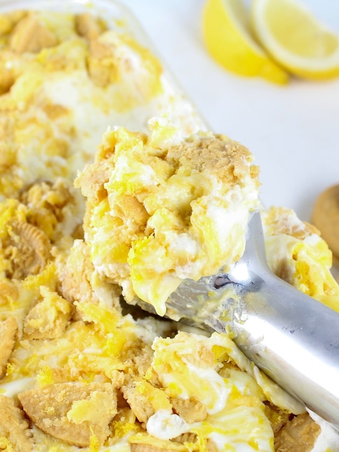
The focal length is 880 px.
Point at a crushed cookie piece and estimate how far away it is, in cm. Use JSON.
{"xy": [72, 410], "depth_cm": 34.5}
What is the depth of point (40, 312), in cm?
38.4
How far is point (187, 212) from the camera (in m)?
0.353
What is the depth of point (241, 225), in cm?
35.2
